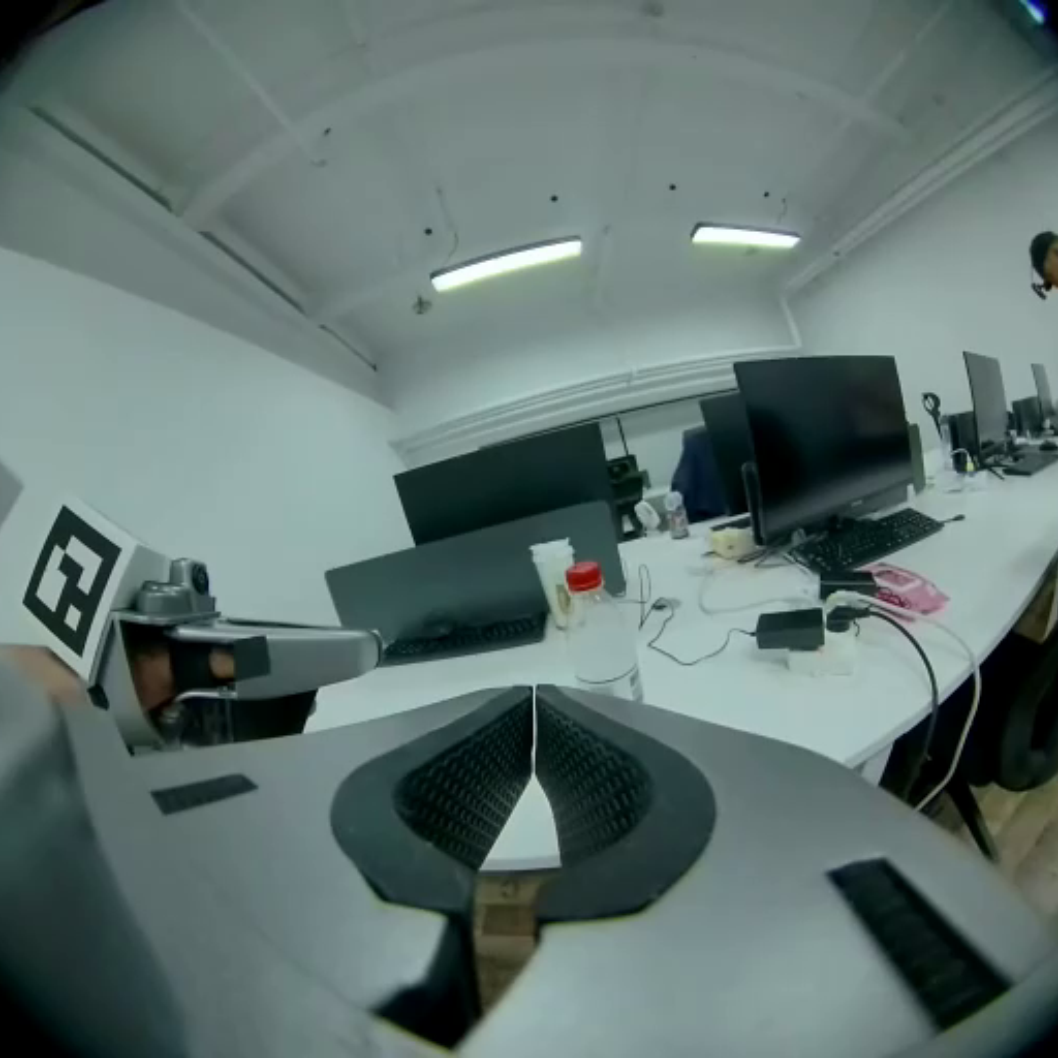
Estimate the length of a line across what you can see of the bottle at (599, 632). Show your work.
Physical size ≈ 5.6 cm
Edge pixels: (569, 636), (631, 628)
Size in pixels = √((631 − 569)² + (636 − 628)²) = 63 px
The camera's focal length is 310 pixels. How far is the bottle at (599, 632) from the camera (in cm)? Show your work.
Distance = focal length × physical size ÷ size in pixels = 310 × 5.6 ÷ 63 = 27.6 cm
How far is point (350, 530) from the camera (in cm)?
223.3
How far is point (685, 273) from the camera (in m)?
2.780
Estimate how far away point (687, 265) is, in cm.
264.9
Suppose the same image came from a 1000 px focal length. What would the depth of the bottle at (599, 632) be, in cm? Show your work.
Distance = focal length × physical size ÷ size in pixels = 1000 × 5.6 ÷ 63 = 88.9 cm
